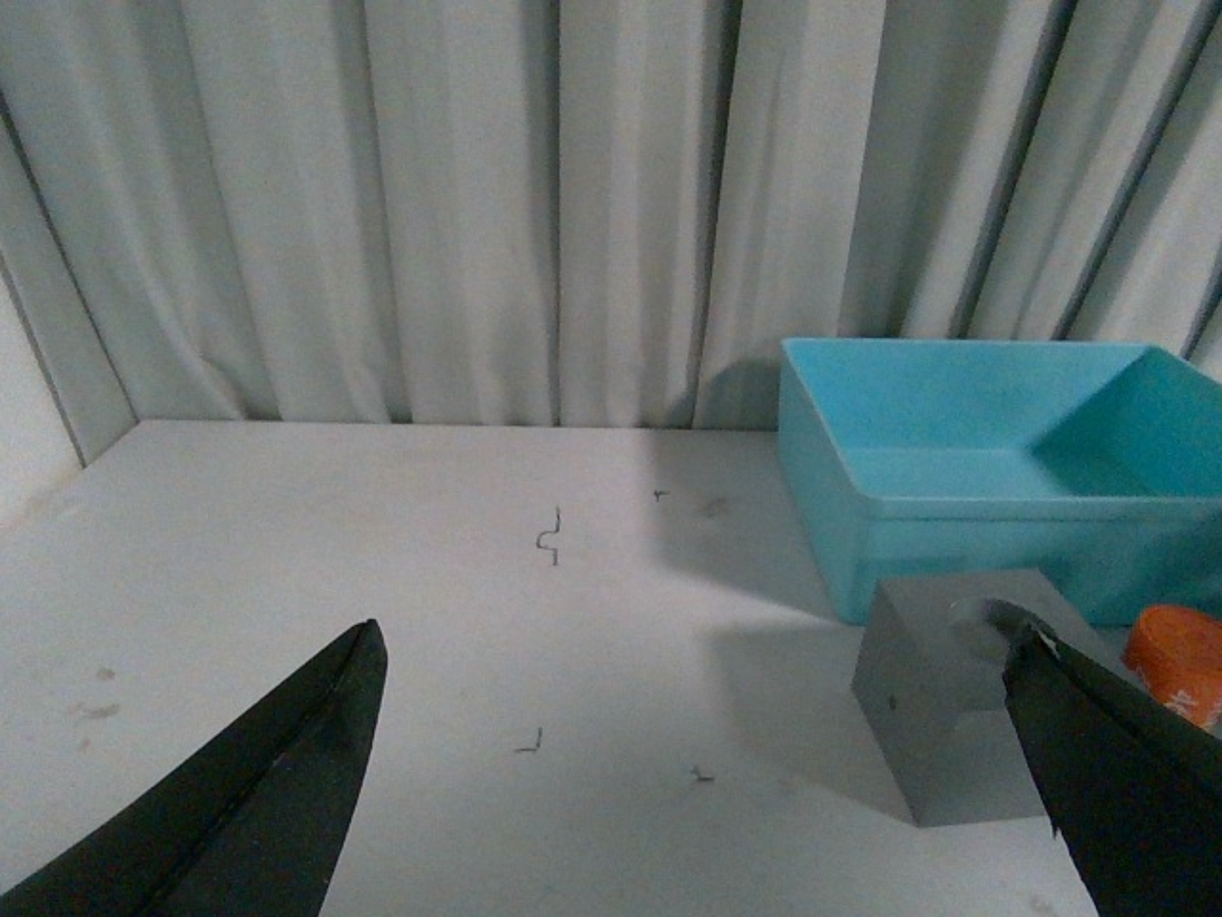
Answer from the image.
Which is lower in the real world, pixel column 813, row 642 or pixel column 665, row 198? pixel column 813, row 642
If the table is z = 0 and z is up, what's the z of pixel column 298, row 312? about 11.4 cm
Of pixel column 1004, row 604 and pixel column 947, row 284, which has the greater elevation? pixel column 947, row 284
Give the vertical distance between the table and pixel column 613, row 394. about 3.8 cm
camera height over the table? about 33.4 cm
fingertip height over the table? about 26.2 cm
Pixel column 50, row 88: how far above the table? about 28.0 cm
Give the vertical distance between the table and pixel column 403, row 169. about 22.8 cm
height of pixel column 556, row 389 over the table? about 3.8 cm
